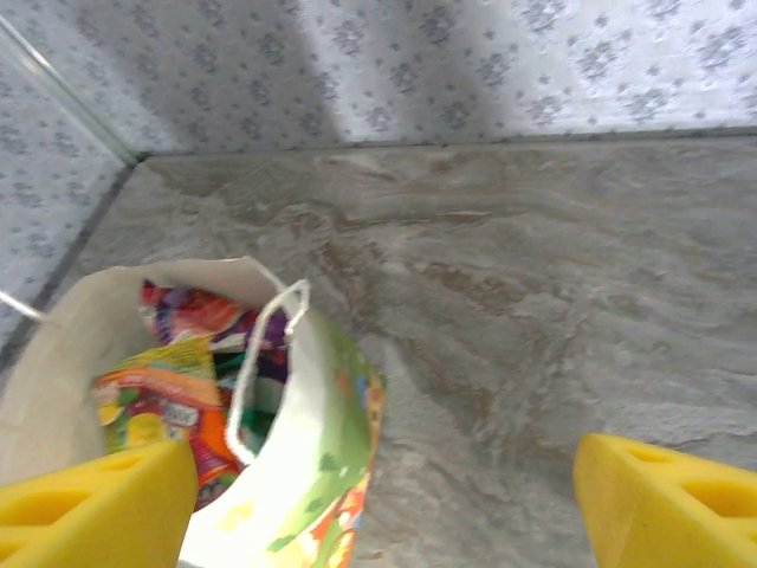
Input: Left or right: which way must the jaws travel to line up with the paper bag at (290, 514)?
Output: In this image, the paper bag at (290, 514) sits on the gripper's left.
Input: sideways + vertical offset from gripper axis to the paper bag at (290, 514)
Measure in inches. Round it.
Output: The sideways and vertical offset from the gripper's axis to the paper bag at (290, 514) is 2 in to the left and 7 in down.
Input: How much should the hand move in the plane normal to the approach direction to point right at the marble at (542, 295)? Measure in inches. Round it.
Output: To line the gripper up with the marble at (542, 295) in its own frame, it should move 7 in to the right and 6 in down.
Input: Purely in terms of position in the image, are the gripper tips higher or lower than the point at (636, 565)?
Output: The gripper tips are higher in the image.
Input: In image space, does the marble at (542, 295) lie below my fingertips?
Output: No.
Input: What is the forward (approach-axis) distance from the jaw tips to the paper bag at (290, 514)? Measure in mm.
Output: In the gripper's forward direction, the gap from the tips to the paper bag at (290, 514) measures 124 mm.
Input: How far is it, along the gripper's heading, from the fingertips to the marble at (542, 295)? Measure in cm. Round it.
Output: In the gripper's forward direction, the gap from the tips to the marble at (542, 295) measures 38 cm.
